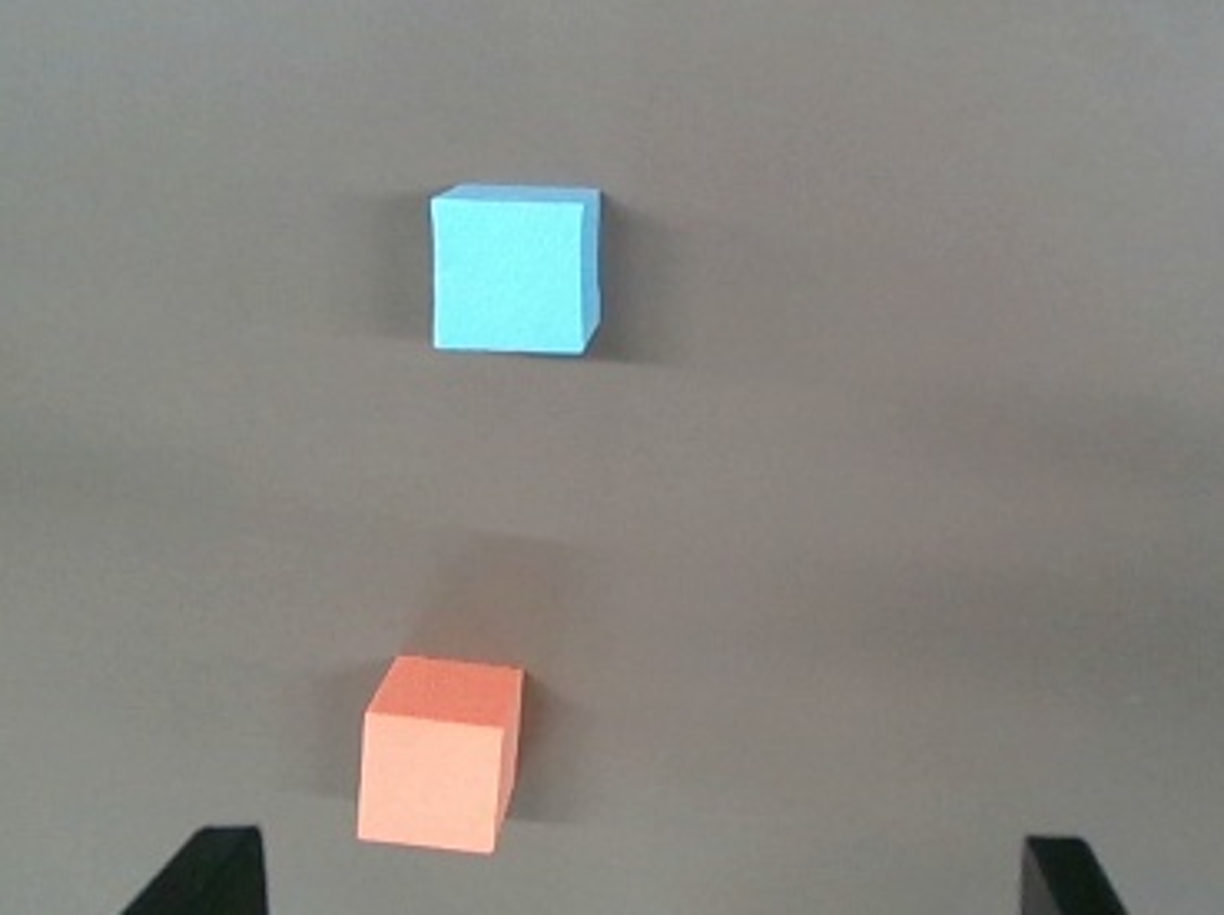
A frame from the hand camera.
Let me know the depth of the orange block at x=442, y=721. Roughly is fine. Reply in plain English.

The camera is 55 centimeters from the orange block at x=442, y=721.

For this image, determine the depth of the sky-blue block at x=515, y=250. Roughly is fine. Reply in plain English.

The camera is 49 centimeters from the sky-blue block at x=515, y=250.

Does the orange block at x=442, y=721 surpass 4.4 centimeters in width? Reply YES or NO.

YES

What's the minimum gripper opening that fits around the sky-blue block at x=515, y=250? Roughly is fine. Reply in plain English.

Just about 6 centimeters.

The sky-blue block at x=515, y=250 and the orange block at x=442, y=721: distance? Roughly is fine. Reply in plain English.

Roughly 21 centimeters in a straight line.

